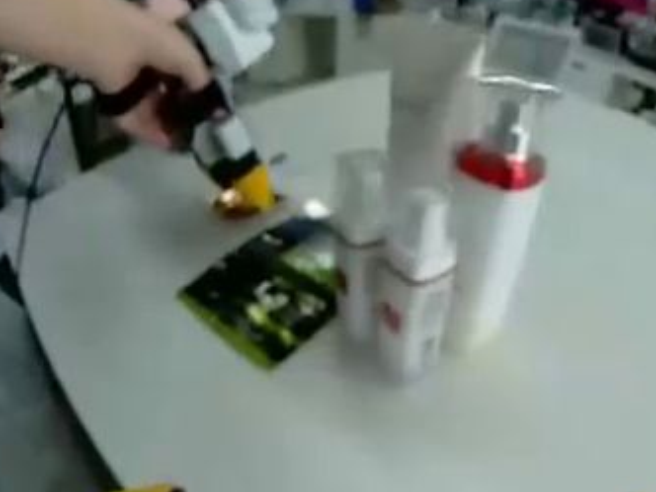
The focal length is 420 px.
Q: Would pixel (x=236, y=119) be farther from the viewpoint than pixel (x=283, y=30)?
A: no
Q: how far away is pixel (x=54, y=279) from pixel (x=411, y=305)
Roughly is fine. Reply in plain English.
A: Pixel (x=411, y=305) and pixel (x=54, y=279) are 34 centimeters apart.
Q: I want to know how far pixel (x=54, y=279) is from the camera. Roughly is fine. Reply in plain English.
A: The camera's distance to pixel (x=54, y=279) comes out to 34 centimeters.
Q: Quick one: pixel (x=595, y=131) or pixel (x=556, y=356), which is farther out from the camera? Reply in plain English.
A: Between pixel (x=556, y=356) and pixel (x=595, y=131), the greater distance from the camera belongs to pixel (x=595, y=131).
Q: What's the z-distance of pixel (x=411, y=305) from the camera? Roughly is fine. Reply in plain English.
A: The range from the camera to pixel (x=411, y=305) is 19 centimeters.
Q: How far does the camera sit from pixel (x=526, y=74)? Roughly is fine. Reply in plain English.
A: Looking through the camera, pixel (x=526, y=74) is about 166 centimeters away.
